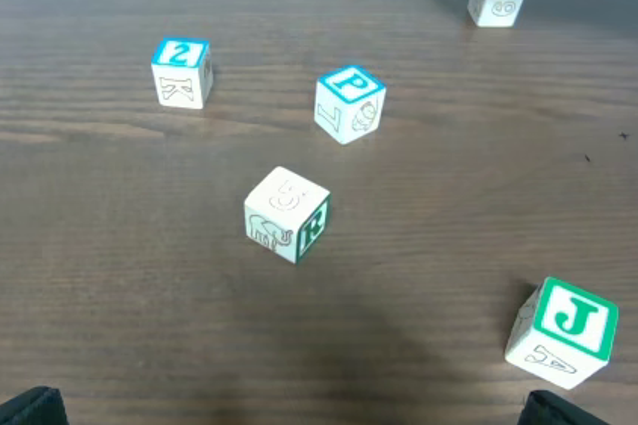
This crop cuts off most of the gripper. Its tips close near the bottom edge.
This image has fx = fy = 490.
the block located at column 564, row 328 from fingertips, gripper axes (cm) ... 11.0 to the right, 4.4 down, 8.8 forward
